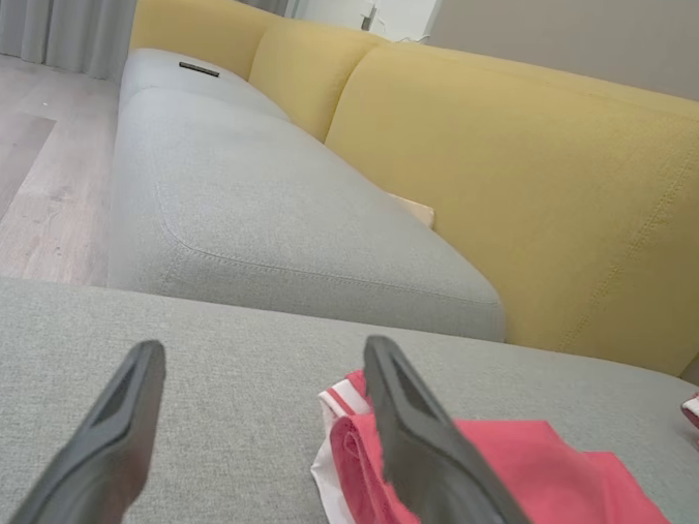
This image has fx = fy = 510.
From where this photo was taken, how far away is point x=396, y=18? Roughly is fine. Tell me briefly. 213 cm or so.
camera to point x=39, y=102 distance pls
Roughly is fine. Tell me briefly. Depth: 220 cm.
need distance point x=507, y=411 to point x=144, y=180
Roughly is fine. Tell me briefly. Looks like 62 cm.
Between point x=38, y=307 and point x=144, y=180, which is at greater depth? Tell me briefly. Probably point x=144, y=180.
Point x=507, y=411 is how far from the camera? Roughly is fine. Tell me briefly. Somewhere near 39 cm.
depth of point x=669, y=395
Roughly is fine. Answer in a sentence. The depth is 60 cm.
How far does the camera sit from point x=51, y=398? Roughly is fine. Tell me briefly. About 23 cm.
